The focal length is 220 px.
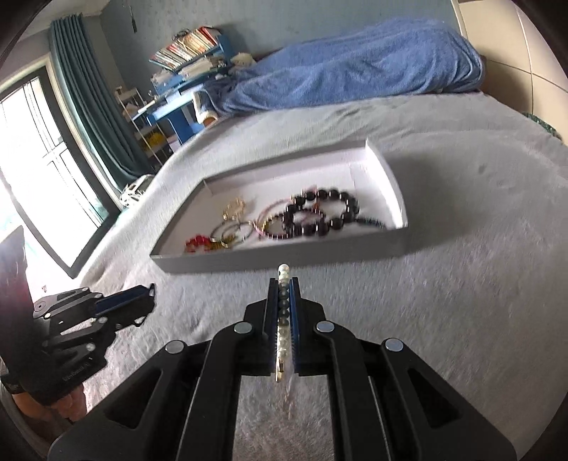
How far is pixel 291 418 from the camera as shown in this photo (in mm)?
107

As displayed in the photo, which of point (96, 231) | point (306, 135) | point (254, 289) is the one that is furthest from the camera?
point (96, 231)

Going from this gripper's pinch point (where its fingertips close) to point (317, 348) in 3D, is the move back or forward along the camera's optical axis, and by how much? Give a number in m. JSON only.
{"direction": "back", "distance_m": 0.057}

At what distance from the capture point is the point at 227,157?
0.54 meters

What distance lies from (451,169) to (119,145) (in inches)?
87.89

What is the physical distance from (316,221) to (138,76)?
8.062 feet

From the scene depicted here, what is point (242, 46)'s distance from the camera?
123.3cm

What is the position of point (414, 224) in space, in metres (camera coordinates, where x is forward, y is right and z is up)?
(0.194, 0.136, 0.008)

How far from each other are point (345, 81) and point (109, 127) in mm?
1938

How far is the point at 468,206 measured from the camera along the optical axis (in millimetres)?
178

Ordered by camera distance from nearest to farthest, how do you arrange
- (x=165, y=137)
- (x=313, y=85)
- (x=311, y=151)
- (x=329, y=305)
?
(x=329, y=305), (x=311, y=151), (x=313, y=85), (x=165, y=137)

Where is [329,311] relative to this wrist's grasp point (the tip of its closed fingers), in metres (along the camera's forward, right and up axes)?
(0.034, 0.037, -0.026)

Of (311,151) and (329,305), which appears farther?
(311,151)

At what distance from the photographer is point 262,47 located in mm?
1228

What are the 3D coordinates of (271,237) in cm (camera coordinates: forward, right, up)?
(24.3, -1.1, -0.5)

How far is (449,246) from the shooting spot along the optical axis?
15.8cm

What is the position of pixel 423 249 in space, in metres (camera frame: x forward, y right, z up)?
(0.169, 0.130, -0.016)

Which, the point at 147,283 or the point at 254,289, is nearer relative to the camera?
the point at 254,289

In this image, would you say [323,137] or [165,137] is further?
[165,137]

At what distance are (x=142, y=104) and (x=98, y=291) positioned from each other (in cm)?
221.6

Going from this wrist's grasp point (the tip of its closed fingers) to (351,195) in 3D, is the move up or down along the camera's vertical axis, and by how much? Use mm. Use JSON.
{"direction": "up", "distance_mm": 81}

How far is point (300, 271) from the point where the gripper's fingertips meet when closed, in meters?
0.07

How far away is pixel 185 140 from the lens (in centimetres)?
173.3

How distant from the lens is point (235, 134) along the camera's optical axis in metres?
0.70

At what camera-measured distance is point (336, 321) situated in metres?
0.15

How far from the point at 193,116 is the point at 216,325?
84.38 inches

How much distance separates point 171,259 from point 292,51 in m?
1.20
